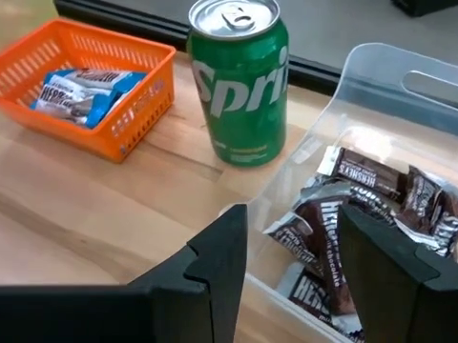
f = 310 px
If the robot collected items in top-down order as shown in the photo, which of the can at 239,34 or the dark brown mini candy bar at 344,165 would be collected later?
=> The dark brown mini candy bar.
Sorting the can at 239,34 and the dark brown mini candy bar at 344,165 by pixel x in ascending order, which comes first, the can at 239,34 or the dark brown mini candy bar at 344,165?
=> The can.
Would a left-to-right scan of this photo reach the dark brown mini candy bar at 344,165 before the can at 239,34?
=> No.
